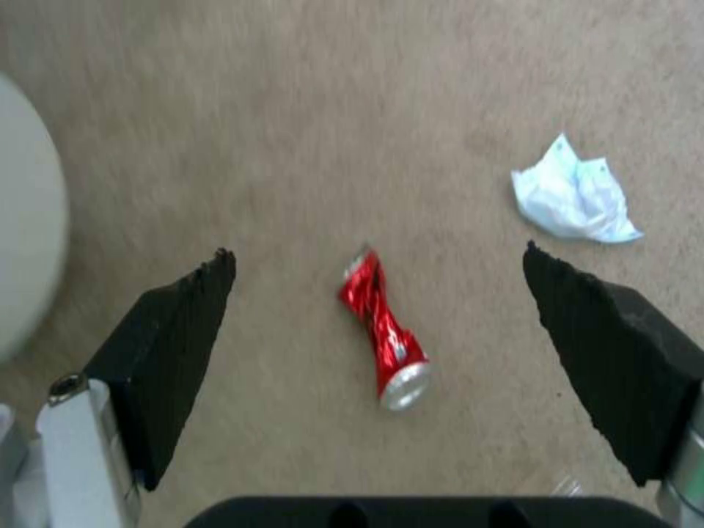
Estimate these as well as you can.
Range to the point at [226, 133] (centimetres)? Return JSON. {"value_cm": 40}
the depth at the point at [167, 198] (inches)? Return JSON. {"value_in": 15}
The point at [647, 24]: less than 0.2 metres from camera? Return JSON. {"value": false}
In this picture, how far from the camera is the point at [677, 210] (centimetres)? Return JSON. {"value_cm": 38}
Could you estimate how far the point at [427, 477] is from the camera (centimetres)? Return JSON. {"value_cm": 33}
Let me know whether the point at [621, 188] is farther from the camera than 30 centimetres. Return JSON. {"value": true}
